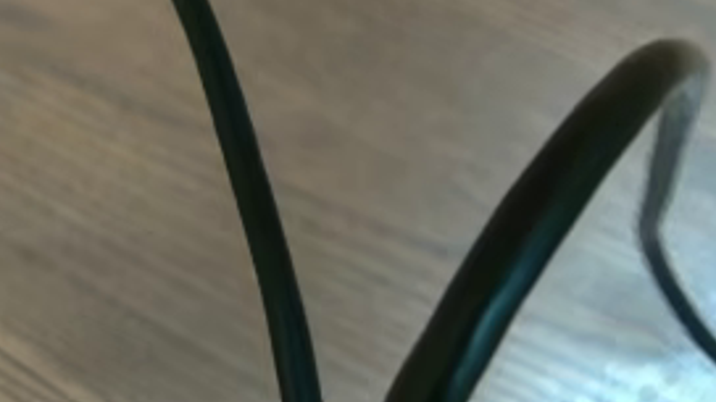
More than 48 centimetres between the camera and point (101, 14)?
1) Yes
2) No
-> 2
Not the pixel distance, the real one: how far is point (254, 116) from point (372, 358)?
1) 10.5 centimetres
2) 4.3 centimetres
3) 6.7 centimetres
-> 1
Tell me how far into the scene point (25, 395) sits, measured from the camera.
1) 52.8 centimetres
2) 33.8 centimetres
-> 2
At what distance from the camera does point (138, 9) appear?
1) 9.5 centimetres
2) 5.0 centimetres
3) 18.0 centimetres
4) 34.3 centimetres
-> 4
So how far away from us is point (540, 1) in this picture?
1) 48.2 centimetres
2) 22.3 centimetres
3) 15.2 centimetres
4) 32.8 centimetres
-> 4
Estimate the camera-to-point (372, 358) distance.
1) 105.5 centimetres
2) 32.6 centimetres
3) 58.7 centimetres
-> 2
